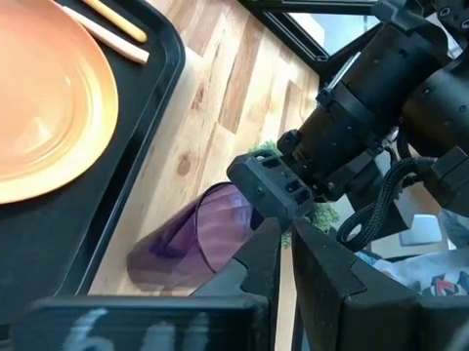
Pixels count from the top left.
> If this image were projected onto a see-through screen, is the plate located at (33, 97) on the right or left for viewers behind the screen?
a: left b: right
b
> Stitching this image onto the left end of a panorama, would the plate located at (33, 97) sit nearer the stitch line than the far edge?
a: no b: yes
a
